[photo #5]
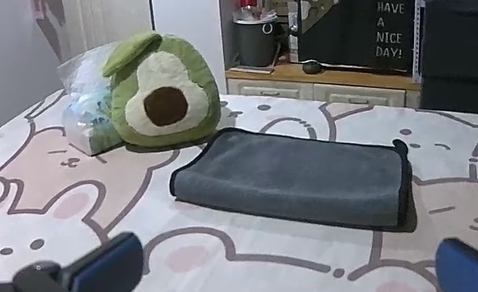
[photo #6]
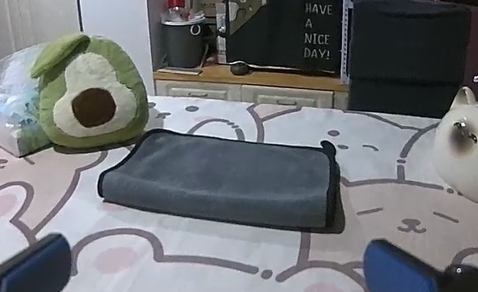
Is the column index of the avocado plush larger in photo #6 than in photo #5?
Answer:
no
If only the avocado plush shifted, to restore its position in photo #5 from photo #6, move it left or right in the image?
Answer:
right
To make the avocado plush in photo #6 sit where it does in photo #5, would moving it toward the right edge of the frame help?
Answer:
yes
